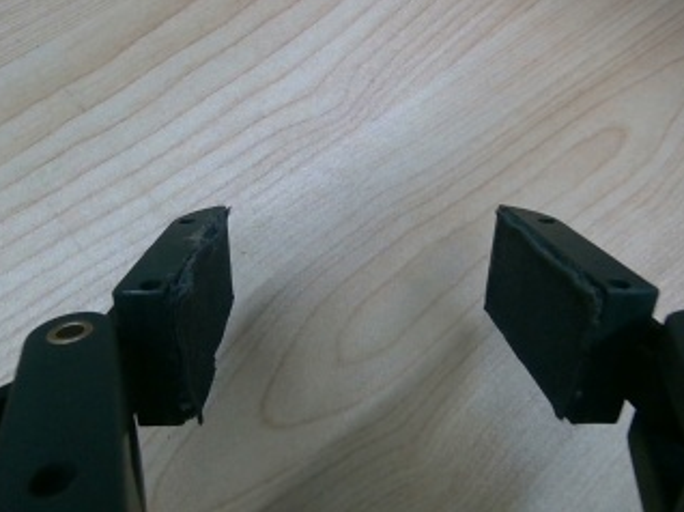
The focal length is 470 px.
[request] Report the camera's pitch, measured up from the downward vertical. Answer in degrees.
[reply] About 21°.
